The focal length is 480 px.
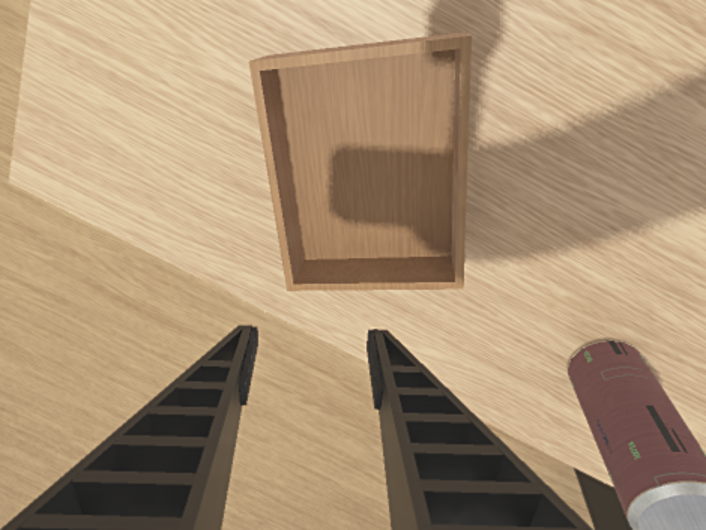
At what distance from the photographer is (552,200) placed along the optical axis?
0.335 meters

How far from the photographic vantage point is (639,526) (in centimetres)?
27.8

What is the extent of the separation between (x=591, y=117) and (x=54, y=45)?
1.167 feet

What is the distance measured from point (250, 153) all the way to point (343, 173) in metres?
0.069

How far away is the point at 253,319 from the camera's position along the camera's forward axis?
1.345 m

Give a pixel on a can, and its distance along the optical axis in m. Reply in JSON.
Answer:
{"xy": [649, 449], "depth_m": 0.287}

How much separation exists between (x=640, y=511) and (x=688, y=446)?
0.048 meters

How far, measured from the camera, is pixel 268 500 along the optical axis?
1.719 metres

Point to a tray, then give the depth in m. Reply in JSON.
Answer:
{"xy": [368, 162], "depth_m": 0.332}

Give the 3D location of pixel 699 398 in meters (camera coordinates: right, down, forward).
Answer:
(0.269, 0.105, 0.395)

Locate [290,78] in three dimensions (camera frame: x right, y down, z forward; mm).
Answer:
(-42, -120, 312)

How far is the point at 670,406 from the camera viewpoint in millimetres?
319

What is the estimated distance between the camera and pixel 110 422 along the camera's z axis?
1.627 metres

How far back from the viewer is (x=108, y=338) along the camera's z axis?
1.444 meters

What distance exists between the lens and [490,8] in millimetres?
287
